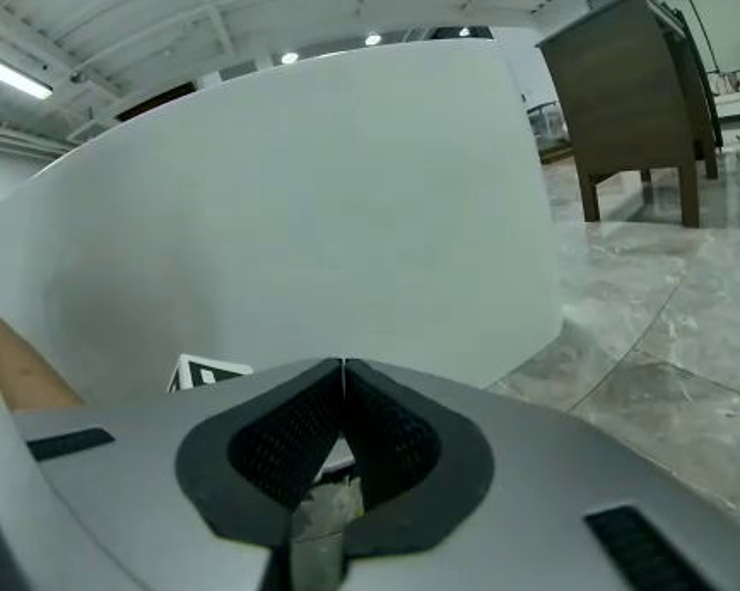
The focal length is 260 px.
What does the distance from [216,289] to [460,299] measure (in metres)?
0.344

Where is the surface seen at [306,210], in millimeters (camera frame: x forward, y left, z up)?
(291, 76, 100)

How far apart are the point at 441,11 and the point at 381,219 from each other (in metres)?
4.905

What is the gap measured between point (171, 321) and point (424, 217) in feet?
1.200

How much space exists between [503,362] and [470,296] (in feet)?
0.545

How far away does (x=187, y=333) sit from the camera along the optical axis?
297 millimetres

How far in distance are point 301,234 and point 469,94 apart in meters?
0.325

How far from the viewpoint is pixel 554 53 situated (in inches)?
23.97

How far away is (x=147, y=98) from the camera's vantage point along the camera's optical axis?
210.2 cm

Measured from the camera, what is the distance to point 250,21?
1.815m

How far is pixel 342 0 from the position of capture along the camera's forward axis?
1.944 m

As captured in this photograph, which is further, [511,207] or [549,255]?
[549,255]

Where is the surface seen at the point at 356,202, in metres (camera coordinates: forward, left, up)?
(0.305, 0.016, 0.115)

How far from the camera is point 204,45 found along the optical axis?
73.46 inches

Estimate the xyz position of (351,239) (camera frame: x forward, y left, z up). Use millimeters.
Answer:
(318, 23, 69)

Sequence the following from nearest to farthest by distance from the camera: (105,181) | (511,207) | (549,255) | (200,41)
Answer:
(105,181), (511,207), (549,255), (200,41)

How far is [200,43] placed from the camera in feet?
5.991

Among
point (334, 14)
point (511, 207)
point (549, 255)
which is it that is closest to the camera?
point (511, 207)

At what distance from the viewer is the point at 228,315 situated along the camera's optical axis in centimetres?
30.4

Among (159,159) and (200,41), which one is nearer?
(159,159)

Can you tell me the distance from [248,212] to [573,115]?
1.204 m

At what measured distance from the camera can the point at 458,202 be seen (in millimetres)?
346
